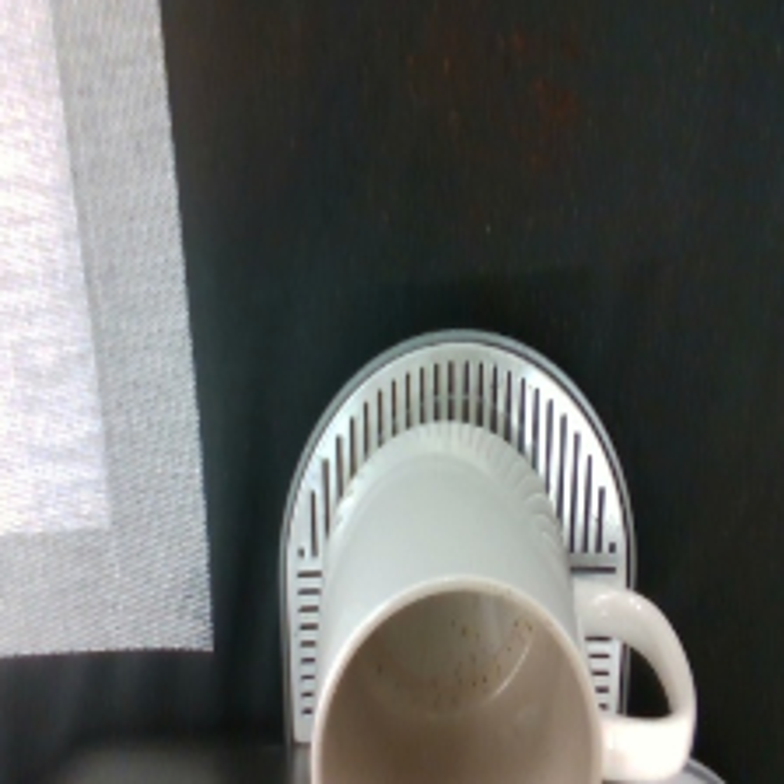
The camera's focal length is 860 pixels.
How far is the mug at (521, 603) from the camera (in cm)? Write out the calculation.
True size ≈ 12.7 cm
Opposite edges: (323, 603), (649, 603)
Size in pixels = 649 - 323 = 326 px
Depth = focal length × true size / size in pixels = 860 × 12.7 / 326 = 33.5 cm
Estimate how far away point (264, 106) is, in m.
0.341
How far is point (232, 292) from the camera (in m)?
0.358
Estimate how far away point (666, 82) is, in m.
0.339
